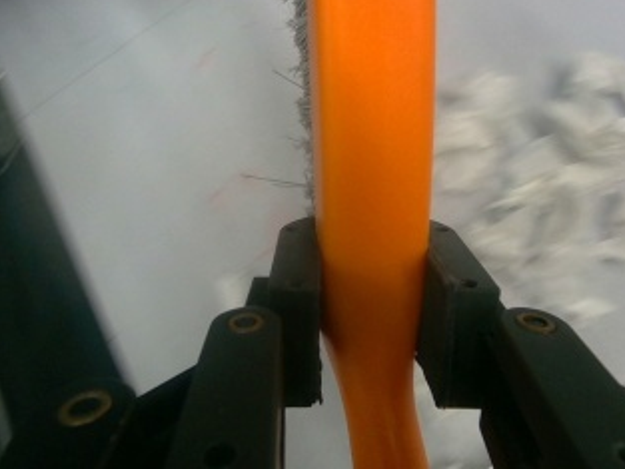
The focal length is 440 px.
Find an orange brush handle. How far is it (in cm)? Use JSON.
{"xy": [370, 34], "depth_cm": 7.5}
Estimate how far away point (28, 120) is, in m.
0.26
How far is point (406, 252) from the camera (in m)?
0.09
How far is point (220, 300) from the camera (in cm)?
21.8
